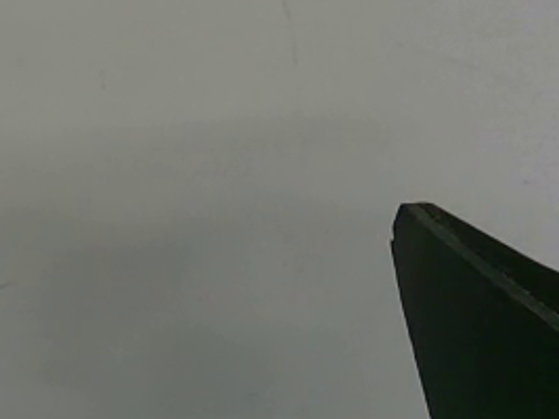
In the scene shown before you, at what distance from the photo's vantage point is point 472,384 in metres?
0.119

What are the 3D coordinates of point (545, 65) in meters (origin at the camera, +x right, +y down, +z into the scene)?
(0.085, -0.047, 0.271)

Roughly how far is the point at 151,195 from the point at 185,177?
1.6 cm

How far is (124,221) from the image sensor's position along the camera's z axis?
316 millimetres

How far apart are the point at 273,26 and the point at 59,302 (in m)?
0.139

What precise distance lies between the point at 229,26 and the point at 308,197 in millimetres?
70

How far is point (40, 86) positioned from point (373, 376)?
0.170m

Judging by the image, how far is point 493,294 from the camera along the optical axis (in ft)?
0.357

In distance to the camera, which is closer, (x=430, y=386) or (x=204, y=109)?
(x=430, y=386)

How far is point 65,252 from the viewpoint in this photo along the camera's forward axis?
32.4cm

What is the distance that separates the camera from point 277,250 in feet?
0.983

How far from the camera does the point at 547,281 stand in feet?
0.351

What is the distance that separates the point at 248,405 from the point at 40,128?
0.443 feet

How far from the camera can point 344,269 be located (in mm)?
294

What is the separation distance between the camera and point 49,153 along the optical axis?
12.75 inches

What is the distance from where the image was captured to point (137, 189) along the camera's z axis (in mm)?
314

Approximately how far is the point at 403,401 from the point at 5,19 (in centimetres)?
21.4

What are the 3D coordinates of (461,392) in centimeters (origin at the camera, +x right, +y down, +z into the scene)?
(2.5, 2.6, 12.3)

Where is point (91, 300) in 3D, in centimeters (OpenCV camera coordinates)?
(-7.5, 3.6, 32.3)
